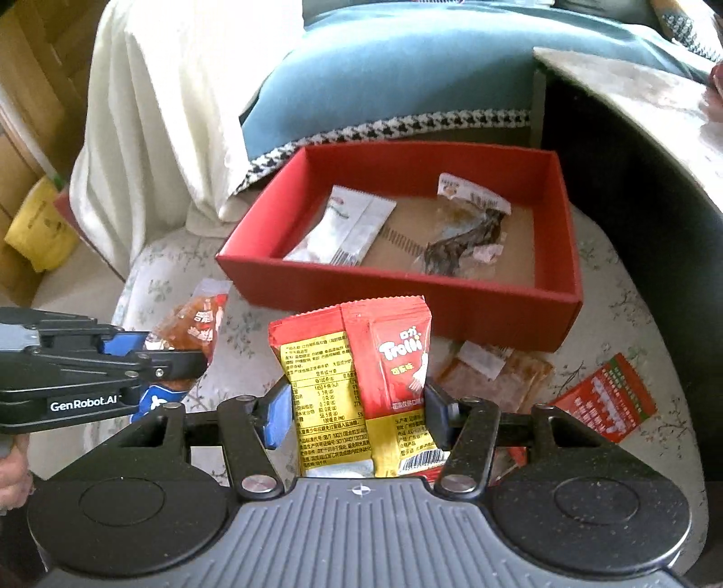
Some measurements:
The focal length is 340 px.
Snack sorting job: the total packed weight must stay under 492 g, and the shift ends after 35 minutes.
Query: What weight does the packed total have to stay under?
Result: The packed total has to stay under 492 g.
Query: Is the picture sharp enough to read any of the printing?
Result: Yes, the larger printing in the foreground is sharp enough to read.
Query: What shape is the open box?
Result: Rectangular, with raised sides
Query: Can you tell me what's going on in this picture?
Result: A gripper holds a red-and-yellow Trolli bag in front of an open red box, with other packets in the box and around it on a patterned cloth, and a second gripper at the left.
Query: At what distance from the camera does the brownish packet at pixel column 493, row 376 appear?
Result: 23.6 cm
